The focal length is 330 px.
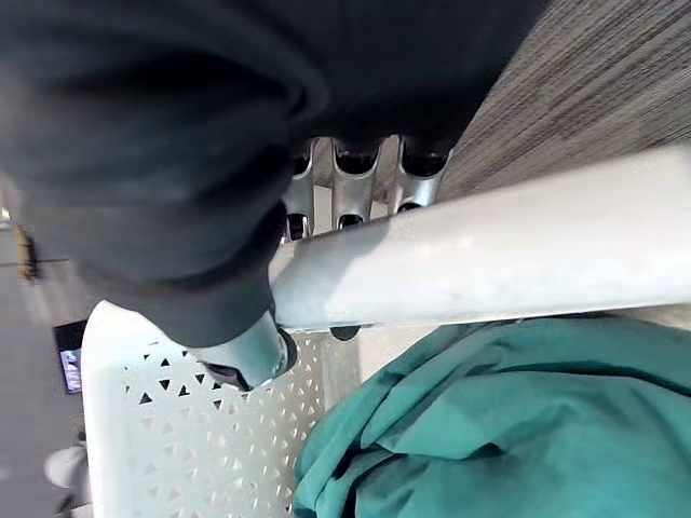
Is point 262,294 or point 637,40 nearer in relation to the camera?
point 262,294

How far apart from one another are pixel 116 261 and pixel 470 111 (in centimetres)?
7.6

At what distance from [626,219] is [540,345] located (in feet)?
0.425

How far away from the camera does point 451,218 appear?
0.077 meters

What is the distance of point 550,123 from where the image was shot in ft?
1.891

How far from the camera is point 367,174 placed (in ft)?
0.350

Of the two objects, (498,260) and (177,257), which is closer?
(177,257)

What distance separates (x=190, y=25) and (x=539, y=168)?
27.78 inches

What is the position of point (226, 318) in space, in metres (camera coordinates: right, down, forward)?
(-0.022, 0.010, 0.067)

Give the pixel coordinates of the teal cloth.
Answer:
[517,432]

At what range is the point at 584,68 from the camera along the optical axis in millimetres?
523

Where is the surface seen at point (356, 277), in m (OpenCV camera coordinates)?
(0.006, 0.002, 0.088)

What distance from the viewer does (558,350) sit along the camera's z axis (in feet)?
0.560

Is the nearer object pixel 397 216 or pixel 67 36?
pixel 67 36

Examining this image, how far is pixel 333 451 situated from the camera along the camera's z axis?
0.208 m

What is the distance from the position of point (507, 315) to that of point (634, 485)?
11.1 cm

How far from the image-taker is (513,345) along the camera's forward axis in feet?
0.578

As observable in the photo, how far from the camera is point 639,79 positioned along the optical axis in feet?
1.558
